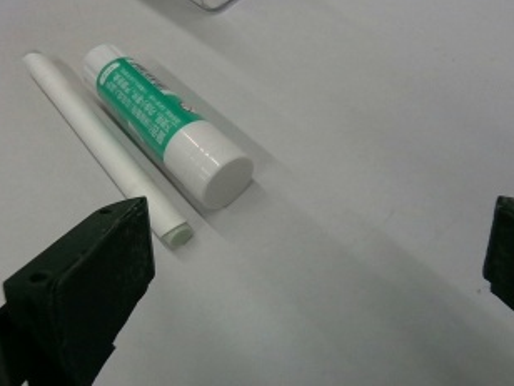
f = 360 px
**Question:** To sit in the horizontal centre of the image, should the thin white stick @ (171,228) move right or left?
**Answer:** right

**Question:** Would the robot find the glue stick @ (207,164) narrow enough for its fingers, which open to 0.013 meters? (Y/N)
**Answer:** N

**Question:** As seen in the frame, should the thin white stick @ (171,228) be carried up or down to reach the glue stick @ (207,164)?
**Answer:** up

